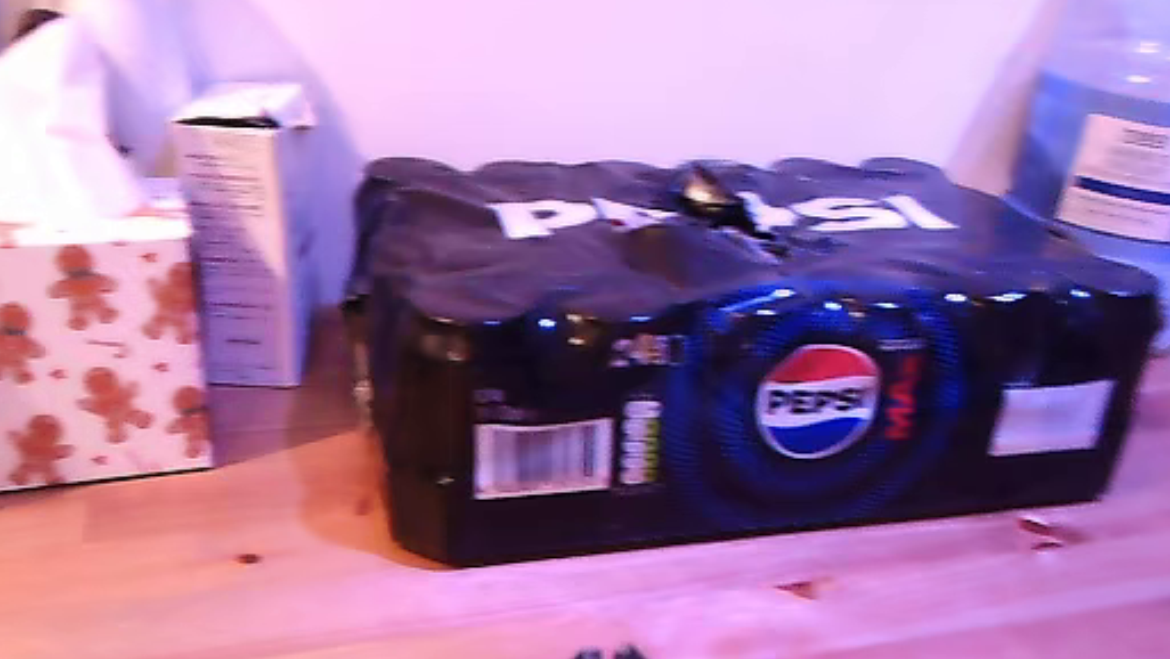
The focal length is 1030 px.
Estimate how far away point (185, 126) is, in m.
0.522
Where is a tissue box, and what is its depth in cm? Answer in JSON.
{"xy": [62, 331], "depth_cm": 46.2}
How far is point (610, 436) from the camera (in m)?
0.454
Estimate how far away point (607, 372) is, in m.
0.440
